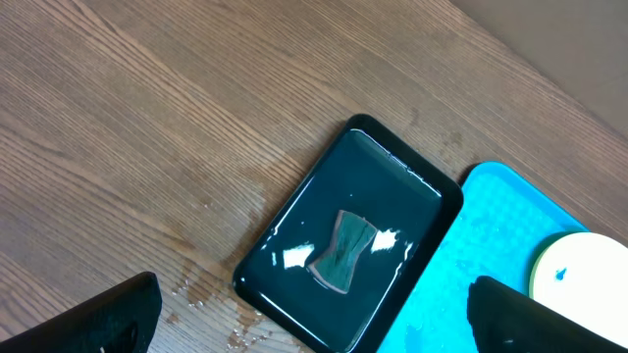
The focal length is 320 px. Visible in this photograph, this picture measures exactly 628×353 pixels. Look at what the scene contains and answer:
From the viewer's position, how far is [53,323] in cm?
6.3

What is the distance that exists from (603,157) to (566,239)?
0.177 meters

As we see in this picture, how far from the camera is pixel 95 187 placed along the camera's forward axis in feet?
1.222

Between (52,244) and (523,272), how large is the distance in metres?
0.603

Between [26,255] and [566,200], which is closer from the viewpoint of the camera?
[26,255]

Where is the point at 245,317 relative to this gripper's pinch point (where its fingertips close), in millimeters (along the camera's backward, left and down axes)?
(-282, 82, 132)

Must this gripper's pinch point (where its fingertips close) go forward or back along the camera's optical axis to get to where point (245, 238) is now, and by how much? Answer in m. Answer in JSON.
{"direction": "forward", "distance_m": 0.299}

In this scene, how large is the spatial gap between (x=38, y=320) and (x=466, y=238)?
0.524 meters

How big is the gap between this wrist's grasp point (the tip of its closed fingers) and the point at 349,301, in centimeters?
33.1

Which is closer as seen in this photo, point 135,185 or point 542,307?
point 542,307

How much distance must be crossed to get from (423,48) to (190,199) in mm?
407

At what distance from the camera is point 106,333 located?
7.1 cm

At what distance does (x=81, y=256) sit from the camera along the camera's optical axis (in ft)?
1.172

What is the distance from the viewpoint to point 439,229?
1.388 feet

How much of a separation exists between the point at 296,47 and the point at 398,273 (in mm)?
341

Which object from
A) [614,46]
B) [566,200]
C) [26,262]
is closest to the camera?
[26,262]

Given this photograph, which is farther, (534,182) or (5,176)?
(534,182)

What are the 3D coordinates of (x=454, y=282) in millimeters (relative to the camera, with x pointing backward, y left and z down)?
(-430, -188, 143)

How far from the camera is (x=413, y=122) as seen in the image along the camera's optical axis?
0.467m

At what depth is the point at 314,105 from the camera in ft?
1.453

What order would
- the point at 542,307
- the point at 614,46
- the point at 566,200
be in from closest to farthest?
the point at 542,307
the point at 614,46
the point at 566,200

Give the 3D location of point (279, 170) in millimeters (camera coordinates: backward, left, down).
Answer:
(-417, 48, -10)

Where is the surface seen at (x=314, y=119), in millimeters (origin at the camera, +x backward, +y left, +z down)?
(-439, 2, -80)

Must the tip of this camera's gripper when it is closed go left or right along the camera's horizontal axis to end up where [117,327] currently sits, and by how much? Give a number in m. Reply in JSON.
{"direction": "left", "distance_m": 0.046}

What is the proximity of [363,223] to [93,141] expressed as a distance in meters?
0.349

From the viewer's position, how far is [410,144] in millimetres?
459

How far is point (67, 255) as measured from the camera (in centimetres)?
35.5
